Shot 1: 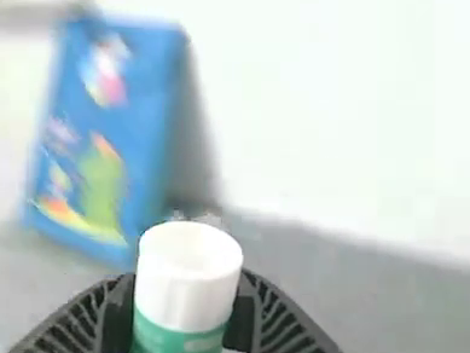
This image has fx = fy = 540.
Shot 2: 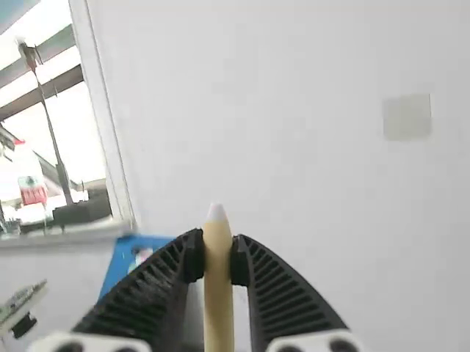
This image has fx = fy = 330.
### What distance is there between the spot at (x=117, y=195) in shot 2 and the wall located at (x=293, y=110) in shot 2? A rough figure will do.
428mm.

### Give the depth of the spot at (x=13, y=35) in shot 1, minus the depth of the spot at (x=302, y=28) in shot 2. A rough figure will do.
265mm.

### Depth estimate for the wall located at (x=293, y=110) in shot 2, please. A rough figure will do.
512mm.

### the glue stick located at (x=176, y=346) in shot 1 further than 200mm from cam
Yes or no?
No.

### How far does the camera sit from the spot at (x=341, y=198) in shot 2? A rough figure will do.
498mm.

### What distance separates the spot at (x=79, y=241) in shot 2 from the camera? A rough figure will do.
800mm.

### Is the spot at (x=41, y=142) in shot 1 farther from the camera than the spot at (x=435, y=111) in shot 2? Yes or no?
Yes.

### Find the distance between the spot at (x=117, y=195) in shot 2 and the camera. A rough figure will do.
716mm.

